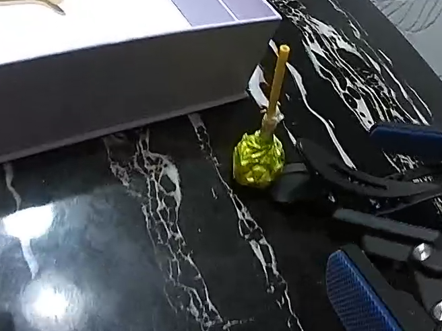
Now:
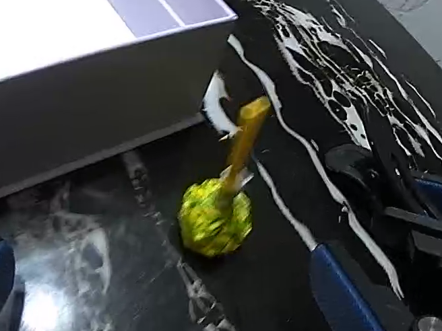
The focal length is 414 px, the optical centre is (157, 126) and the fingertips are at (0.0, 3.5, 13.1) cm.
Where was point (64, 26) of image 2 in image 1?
[138, 16]
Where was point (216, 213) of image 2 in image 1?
[257, 147]
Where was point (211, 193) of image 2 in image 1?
[254, 135]
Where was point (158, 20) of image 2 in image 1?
[215, 15]
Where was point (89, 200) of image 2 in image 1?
[165, 144]
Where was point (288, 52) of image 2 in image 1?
[313, 54]
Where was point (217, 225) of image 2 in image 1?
[257, 155]
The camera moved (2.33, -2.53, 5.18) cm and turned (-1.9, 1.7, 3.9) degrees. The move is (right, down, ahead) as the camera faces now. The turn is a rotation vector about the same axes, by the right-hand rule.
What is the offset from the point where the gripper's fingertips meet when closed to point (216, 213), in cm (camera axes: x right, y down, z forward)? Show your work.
Same point in image 1: (257, 147)
Lens distortion: small
Without the rotation = (257, 147) rotated by (1.9, -1.7, -3.9) degrees = (245, 127)
Shift in y = 127 - 213 = -86 px
Pixels from centre = 127 - 126 = 1 px
Depth = (focal length × move down - pixels from centre × move ahead) / shift = (414 × (-2.53) - 1 × 5.18) / (-86) = (-1047.42 - 5.18) / (-86) = -1052.6 / (-86) = 12.2 cm
Right of the camera = (x - centre x) × depth / focal length = (216 - 157) × 12.2 / 414 = 1.7 cm
Down from the camera = (y - centre y) × depth / focal length = (213 - 126) × 12.2 / 414 = 2.6 cm
Offset = (right, down, depth) - fingertips = (1.7, 2.6, 12.2) - (0.0, 3.5, 13.1) = (1.7, -0.9, -0.9) cm
Between the fingers? maybe
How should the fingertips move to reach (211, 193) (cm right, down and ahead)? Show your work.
Same point in image 1: (254, 135)
Lens distortion: small
Without the rotation = (254, 135) rotated by (1.9, -1.7, -3.9) degrees = (241, 115)
Shift in y = 115 - 193 = -78 px
Pixels from centre = 115 - 126 = -11 px
Depth = (focal length × move down - pixels from centre × move ahead) / shift = (414 × (-2.53) - (-11) × 5.18) / (-78) = (-1047.42 - (-56.98)) / (-78) = -990.44 / (-78) = 12.7 cm
Right of the camera = (x - centre x) × depth / focal length = (211 - 157) × 12.7 / 414 = 1.7 cm
Down from the camera = (y - centre y) × depth / focal length = (193 - 126) × 12.7 / 414 = 2.1 cm
Offset = (right, down, depth) - fingertips = (1.7, 2.1, 12.7) - (0.0, 3.5, 13.1) = (1.7, -1.4, -0.4) cm
Between the fingers? maybe
